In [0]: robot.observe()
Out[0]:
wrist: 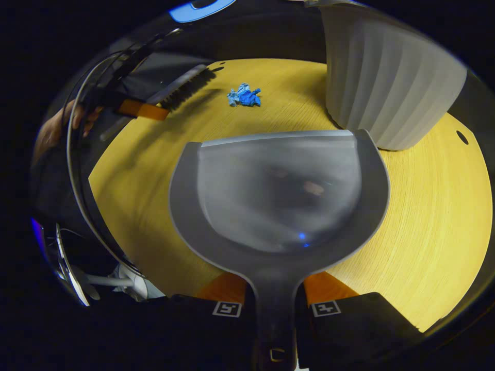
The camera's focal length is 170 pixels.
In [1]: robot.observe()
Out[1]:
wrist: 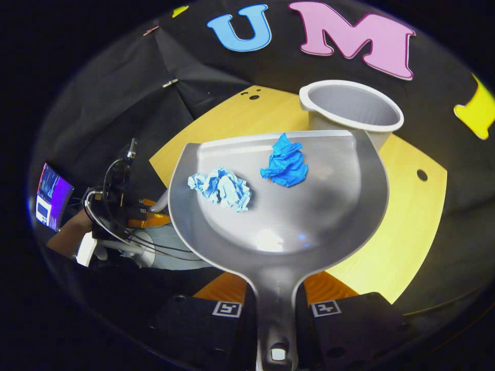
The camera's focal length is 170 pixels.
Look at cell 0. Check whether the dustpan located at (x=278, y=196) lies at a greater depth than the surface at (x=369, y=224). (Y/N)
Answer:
Y
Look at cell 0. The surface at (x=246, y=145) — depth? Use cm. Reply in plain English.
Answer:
The image puts the surface at (x=246, y=145) at a depth of 18.2 centimetres.
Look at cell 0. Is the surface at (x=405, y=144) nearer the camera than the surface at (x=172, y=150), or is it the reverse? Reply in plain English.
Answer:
Of the two, the surface at (x=405, y=144) and the surface at (x=172, y=150), the one nearest the camera is the surface at (x=405, y=144).
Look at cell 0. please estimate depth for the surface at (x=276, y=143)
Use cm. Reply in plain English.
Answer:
The camera sees the surface at (x=276, y=143) at a depth of 17.3 centimetres.
